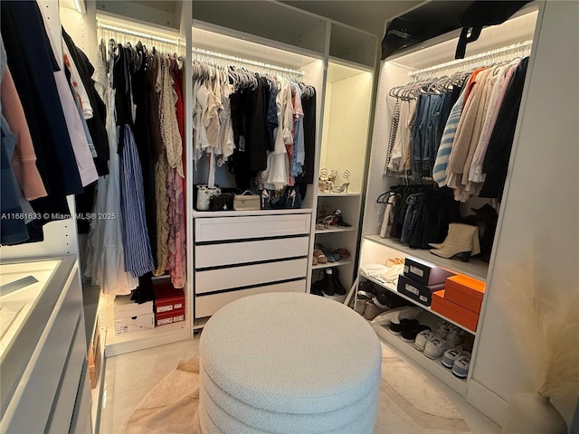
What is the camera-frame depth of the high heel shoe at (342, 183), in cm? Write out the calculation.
Opposite edges: (344, 170), (344, 192)
Physical size parallel to the image plane ≈ 20.2 cm
Size in pixels = 192 - 170 = 22 px
Focal length ≈ 300 px
Depth = focal length * physical size / size in pixels = 300 * 20.2 / 22 = 275.5 cm
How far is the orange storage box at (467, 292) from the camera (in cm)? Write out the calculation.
Opposite edges: (444, 285), (483, 298)
Physical size parallel to the image plane ≈ 23.1 cm
Size in pixels = sqrt((483 - 444)^2 + (298 - 285)^2) = 41 px
Depth = focal length * physical size / size in pixels = 300 * 23.1 / 41 = 169.0 cm
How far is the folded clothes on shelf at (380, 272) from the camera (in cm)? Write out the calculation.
Opposite edges: (361, 270), (404, 265)
Physical size parallel to the image plane ≈ 34.1 cm
Size in pixels = sqrt((404 - 361)^2 + (270 - 265)^2) = 43 px
Depth = focal length * physical size / size in pixels = 300 * 34.1 / 43 = 237.9 cm
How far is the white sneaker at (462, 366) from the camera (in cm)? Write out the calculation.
Opposite edges: (462, 355), (462, 379)
Physical size parallel to the image plane ≈ 13.4 cm
Size in pixels = 379 - 355 = 24 px
Depth = focal length * physical size / size in pixels = 300 * 13.4 / 24 = 167.5 cm
